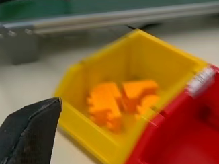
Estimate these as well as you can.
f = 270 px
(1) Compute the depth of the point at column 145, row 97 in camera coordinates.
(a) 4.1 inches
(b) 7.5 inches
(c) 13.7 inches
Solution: (c)
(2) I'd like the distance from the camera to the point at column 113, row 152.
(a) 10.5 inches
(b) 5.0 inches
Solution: (a)
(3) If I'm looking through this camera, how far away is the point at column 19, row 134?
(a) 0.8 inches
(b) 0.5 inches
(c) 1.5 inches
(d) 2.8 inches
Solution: (d)
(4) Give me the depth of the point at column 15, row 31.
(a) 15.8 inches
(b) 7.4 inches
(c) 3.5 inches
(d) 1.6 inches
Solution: (a)
